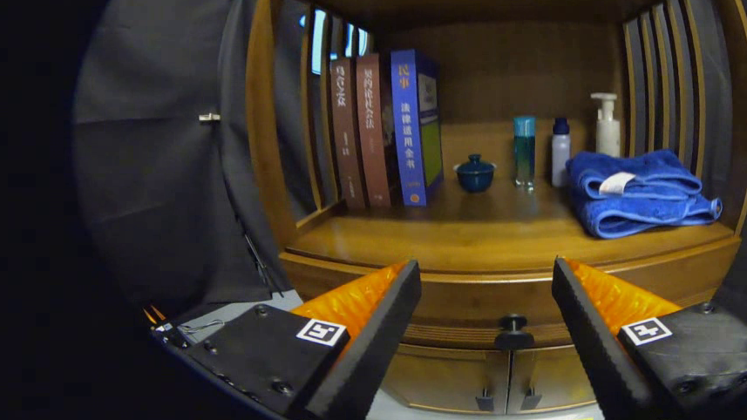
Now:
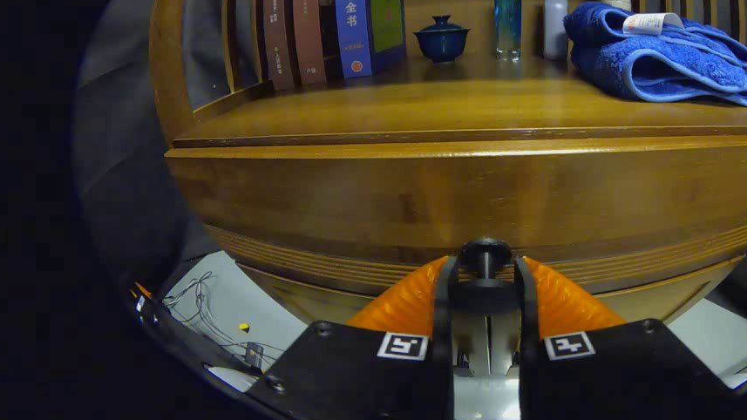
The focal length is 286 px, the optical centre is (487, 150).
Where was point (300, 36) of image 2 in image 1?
[368, 169]
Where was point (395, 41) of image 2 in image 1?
[437, 169]
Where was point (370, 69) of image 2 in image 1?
[424, 201]
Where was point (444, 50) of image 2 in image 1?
[477, 185]
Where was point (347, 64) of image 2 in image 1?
[407, 196]
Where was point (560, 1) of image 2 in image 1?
[564, 141]
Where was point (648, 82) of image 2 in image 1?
[613, 225]
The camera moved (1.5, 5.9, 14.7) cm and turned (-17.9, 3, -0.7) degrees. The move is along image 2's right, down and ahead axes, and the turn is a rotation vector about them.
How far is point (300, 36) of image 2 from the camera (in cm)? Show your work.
Same point in image 1: (368, 169)
Lens distortion: too large to triangulate
Depth ≈ 26.6 cm
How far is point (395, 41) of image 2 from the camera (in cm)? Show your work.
Same point in image 1: (437, 169)
Lens distortion: too large to triangulate
Depth ≈ 39.6 cm
